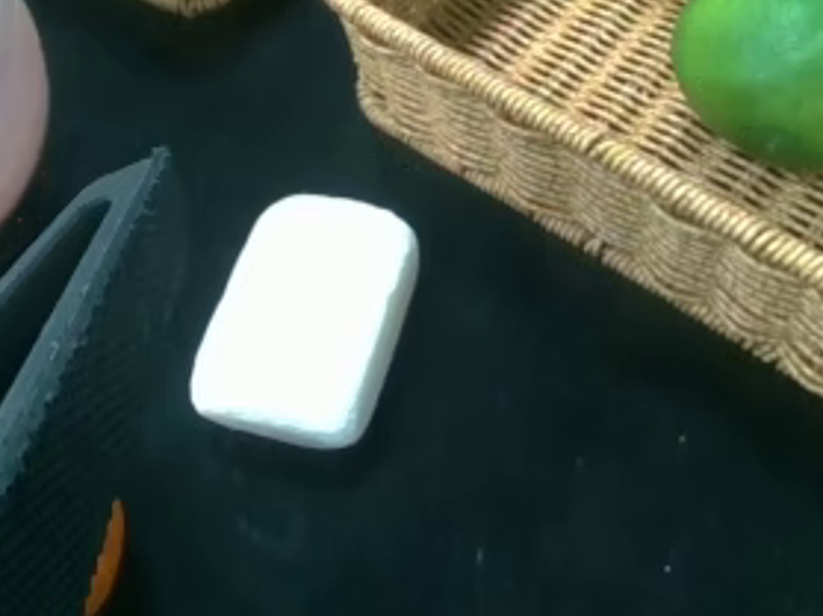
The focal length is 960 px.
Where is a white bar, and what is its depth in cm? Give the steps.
Pixel: (308, 313)
Opposite edges: (268, 437), (345, 199)
Apparent size = √((345 − 268)² + (437 − 199)²) = 250 px
Actual size ≈ 8.7 cm
Depth = focal length × actual size ÷ apparent size = 960 × 8.7 ÷ 250 = 33.4 cm
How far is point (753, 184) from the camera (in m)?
0.343
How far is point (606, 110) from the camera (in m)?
0.372
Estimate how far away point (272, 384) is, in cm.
31.0
